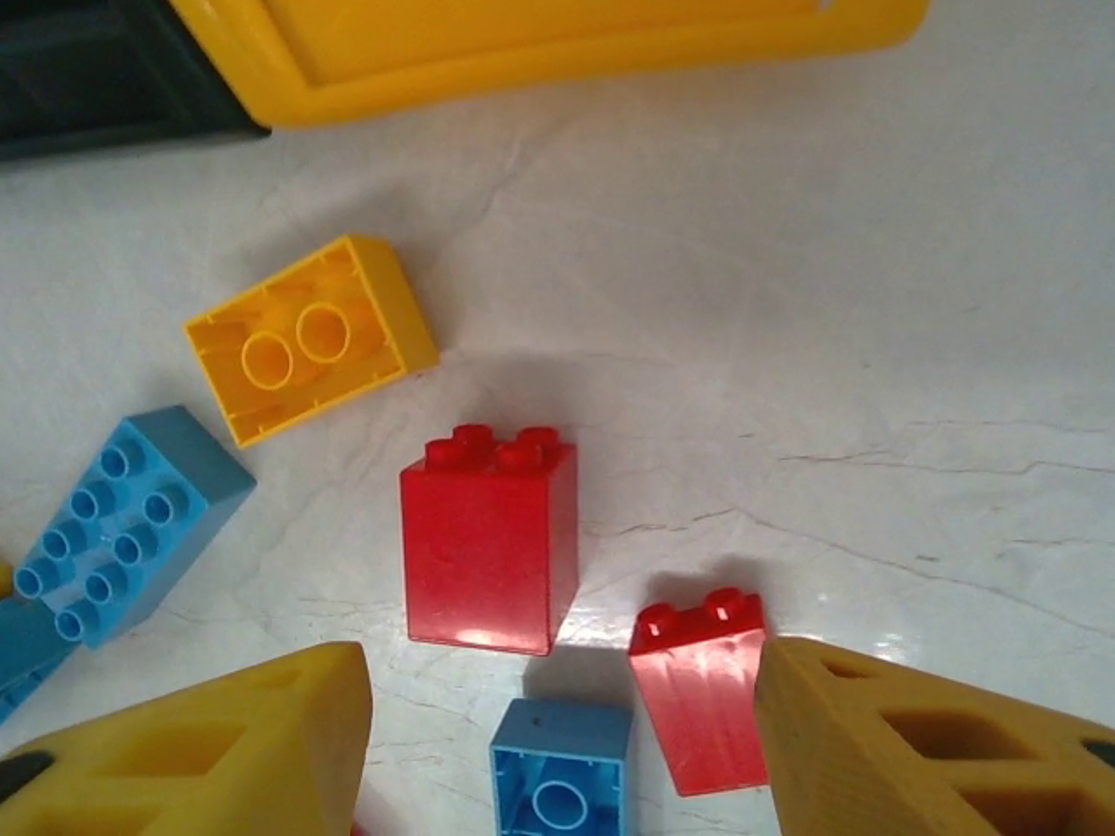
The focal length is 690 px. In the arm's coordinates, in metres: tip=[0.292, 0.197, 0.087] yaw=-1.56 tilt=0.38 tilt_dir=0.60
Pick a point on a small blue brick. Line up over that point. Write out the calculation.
Small blue brick: at (558, 774)
Where the gripper would land: (625, 521)
Offset right in the picture ≈ -0.013 m
Offset up in the picture ≈ -0.057 m
Picture right, in the arm's axes = (cos(yaw), sin(yaw)) = (cos(-1.56), sin(-1.56)) = (0.011, -1.000)
Picture up, in the arm's axes = (-sin(yaw), cos(yaw)) = (1.000, 0.011)
Move = offset right · picture right + offset up · picture up = -0.013 · (0.011, -1.000) + (-0.057) · (1.000, 0.011) = (-0.057, 0.012) m
New position = tip + move = (0.292, 0.197) + (-0.057, 0.012) = (0.235, 0.209) m
Distance to move = √((-0.057)² + 0.012²) = 0.058 m
Already lined up (within 0.02 m)? 0.058 ≥ 0.02, so no
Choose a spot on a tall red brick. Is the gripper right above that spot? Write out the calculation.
Tall red brick: at (490, 546)
Where the gripper would land: (625, 521)
Offset right in the picture ≈ -0.023 m
Offset up in the picture ≈ 0.002 m
Picture right, in the arm's axes = (cos(yaw), sin(yaw)) = (cos(-1.56), sin(-1.56)) = (0.011, -1.000)
Picture up, in the arm's axes = (-sin(yaw), cos(yaw)) = (1.000, 0.011)
Move = offset right · picture right + offset up · picture up = -0.023 · (0.011, -1.000) + 0.002 · (1.000, 0.011) = (0.002, 0.023) m
New position = tip + move = (0.292, 0.197) + (0.002, 0.023) = (0.294, 0.220) m
Distance to move = √(0.002² + 0.023²) = 0.023 m
Lined up (within 0.02 m)? 0.023 ≥ 0.02, so no
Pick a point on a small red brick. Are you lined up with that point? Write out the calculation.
Small red brick: at (701, 688)
Where the gripper would land: (625, 521)
Offset right in the picture ≈ 0.020 m
Offset up in the picture ≈ -0.034 m
Picture right, in the arm's axes = (cos(yaw), sin(yaw)) = (cos(-1.56), sin(-1.56)) = (0.011, -1.000)
Picture up, in the arm's axes = (-sin(yaw), cos(yaw)) = (1.000, 0.011)
Move = offset right · picture right + offset up · picture up = 0.020 · (0.011, -1.000) + (-0.034) · (1.000, 0.011) = (-0.034, -0.020) m
New position = tip + move = (0.292, 0.197) + (-0.034, -0.020) = (0.258, 0.177) m
Distance to move = √((-0.034)² + (-0.020)²) = 0.039 m
Lined up (within 0.02 m)? 0.039 ≥ 0.02, so no
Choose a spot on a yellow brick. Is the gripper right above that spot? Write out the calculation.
Yellow brick: at (316, 337)
Where the gripper would land: (625, 521)
Offset right in the picture ≈ -0.066 m
Offset up in the picture ≈ 0.045 m
Picture right, in the arm's axes = (cos(yaw), sin(yaw)) = (cos(-1.56), sin(-1.56)) = (0.011, -1.000)
Picture up, in the arm's axes = (-sin(yaw), cos(yaw)) = (1.000, 0.011)
Move = offset right · picture right + offset up · picture up = -0.066 · (0.011, -1.000) + 0.045 · (1.000, 0.011) = (0.044, 0.066) m
New position = tip + move = (0.292, 0.197) + (0.044, 0.066) = (0.336, 0.263) m
Distance to move = √(0.044² + 0.066²) = 0.079 m
Lined up (within 0.02 m)? 0.079 ≥ 0.02, so no
